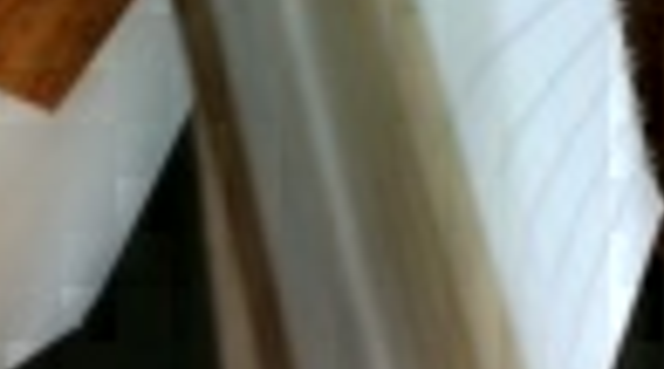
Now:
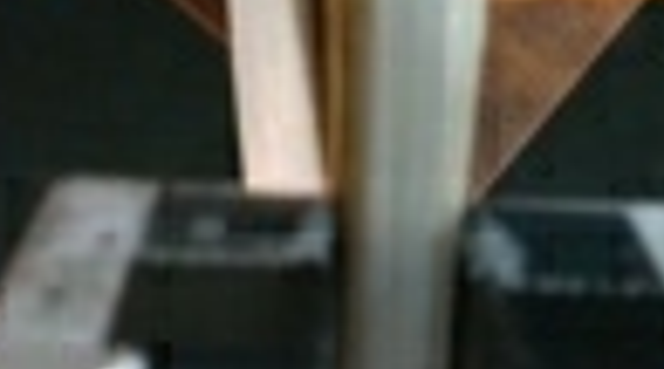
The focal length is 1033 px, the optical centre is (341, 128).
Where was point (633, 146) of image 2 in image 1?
out of view
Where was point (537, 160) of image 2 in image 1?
out of view
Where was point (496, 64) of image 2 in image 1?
out of view
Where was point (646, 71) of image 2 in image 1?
out of view
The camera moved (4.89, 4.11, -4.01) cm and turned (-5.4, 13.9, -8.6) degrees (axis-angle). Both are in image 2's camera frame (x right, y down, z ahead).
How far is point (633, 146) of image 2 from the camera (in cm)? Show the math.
Match in image 1: out of view, so can't triangulate
Depth by eye ≈ 61.0 cm
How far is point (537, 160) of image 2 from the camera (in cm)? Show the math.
Match in image 1: out of view, so can't triangulate
Depth by eye ≈ 61.4 cm
